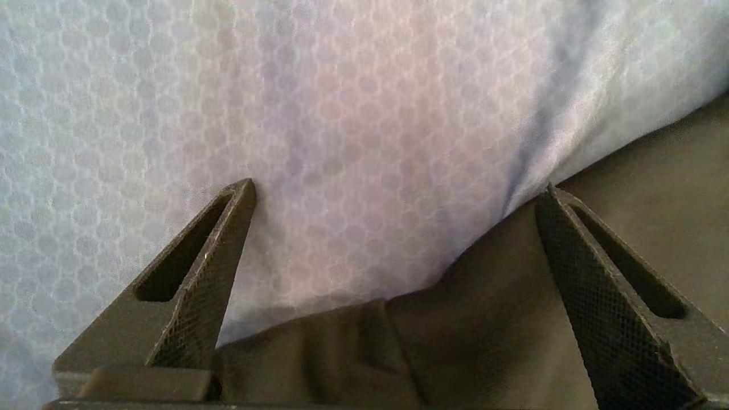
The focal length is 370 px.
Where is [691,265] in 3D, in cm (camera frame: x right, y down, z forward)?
(11.5, 1.9, 12.9)

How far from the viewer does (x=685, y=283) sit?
0.129 meters

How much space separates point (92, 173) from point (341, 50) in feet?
0.275

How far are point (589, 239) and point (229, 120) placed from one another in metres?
0.101

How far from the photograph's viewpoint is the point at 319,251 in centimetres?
11.9

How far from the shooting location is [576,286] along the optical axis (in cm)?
7.2

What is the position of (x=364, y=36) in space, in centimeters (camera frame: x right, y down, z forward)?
(0.0, -5.5, 11.7)

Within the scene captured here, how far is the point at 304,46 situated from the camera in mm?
116

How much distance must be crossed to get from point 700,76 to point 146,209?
197 millimetres

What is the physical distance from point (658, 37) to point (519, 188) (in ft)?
0.250

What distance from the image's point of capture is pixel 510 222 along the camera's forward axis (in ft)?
0.405

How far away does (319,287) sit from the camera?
12.0cm

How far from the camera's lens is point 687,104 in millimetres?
133

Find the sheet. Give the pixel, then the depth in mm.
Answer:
(342, 113), 118 mm

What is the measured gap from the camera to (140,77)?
108 mm
